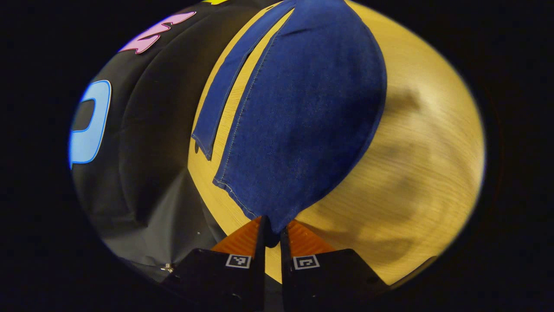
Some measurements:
Between the point at column 169, row 190 and the point at column 304, row 193, the one lying at greater depth is the point at column 169, row 190.
The z-distance from the camera to the dark blue denim jeans at column 303, row 112 is 4.5 inches.
Of the point at column 252, row 77 and the point at column 306, row 143, the shallower in depth is the point at column 306, row 143.
The point at column 277, row 186 sits 5.3 inches from the camera.
In this image, the depth of the point at column 192, row 109 is roughly 16.7 inches.
